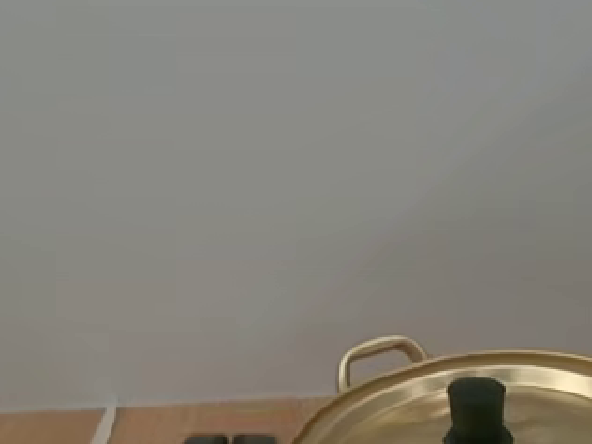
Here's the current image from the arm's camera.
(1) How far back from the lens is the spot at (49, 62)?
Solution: 0.440 metres
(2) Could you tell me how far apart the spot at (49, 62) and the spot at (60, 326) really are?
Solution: 0.175 metres
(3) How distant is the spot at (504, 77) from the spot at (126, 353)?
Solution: 0.305 metres
